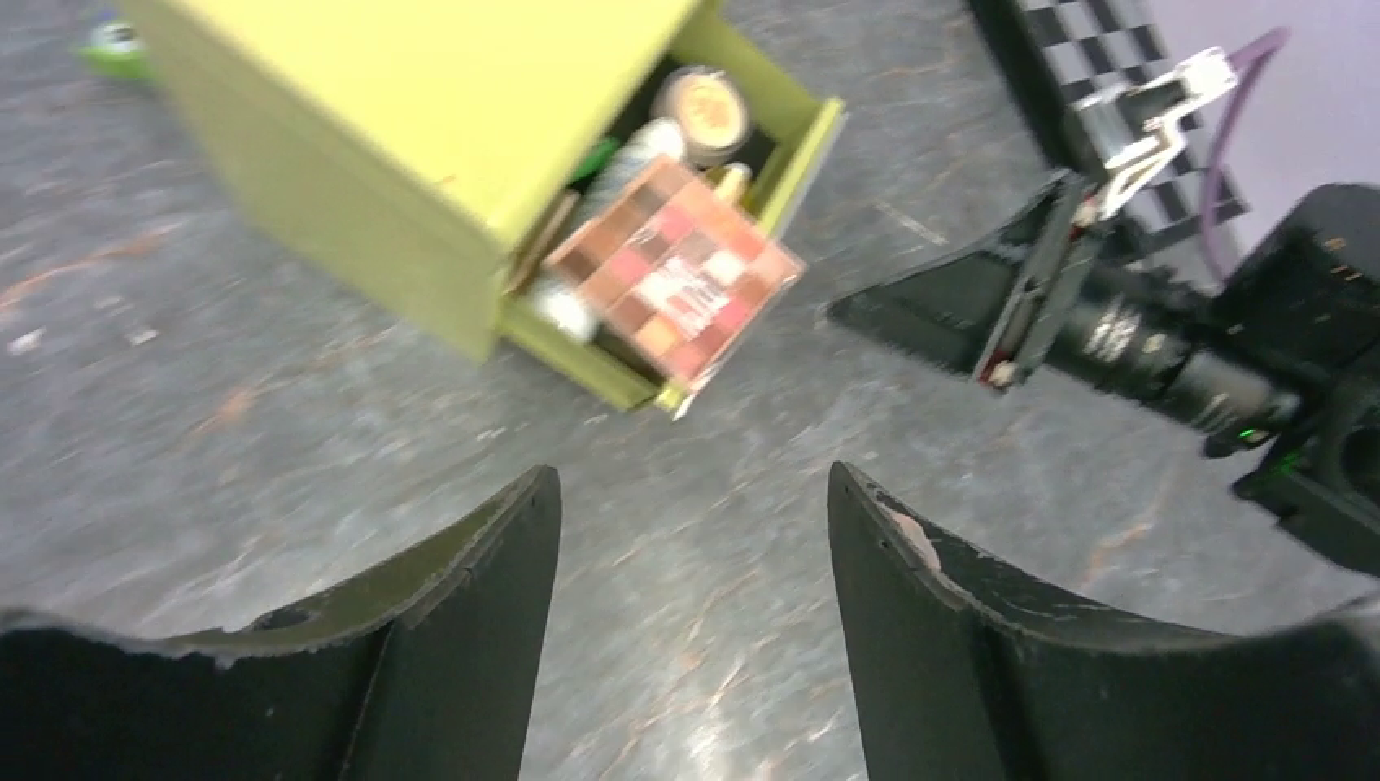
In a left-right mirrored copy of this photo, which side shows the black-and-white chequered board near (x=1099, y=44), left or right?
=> left
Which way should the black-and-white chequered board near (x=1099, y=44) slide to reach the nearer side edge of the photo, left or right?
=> right
